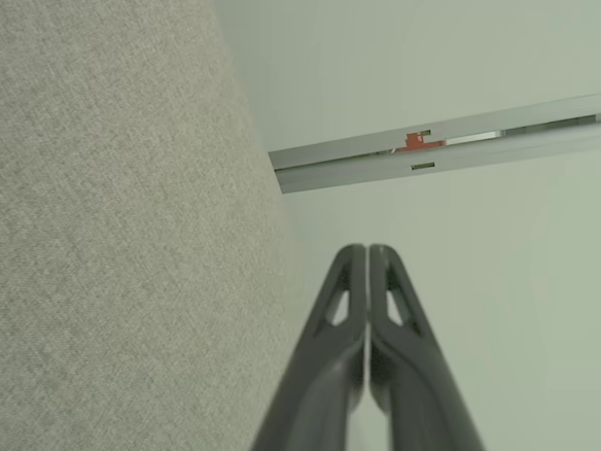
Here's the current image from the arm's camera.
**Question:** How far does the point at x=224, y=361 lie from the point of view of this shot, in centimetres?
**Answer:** 29.9 cm

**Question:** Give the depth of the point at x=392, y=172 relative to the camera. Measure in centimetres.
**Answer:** 75.7 cm

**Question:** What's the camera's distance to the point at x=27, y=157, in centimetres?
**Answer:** 19.1 cm

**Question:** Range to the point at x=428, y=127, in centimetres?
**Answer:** 70.5 cm

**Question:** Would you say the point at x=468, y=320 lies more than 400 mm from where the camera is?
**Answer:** yes

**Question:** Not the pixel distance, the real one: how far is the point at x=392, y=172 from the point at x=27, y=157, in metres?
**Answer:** 0.618 m

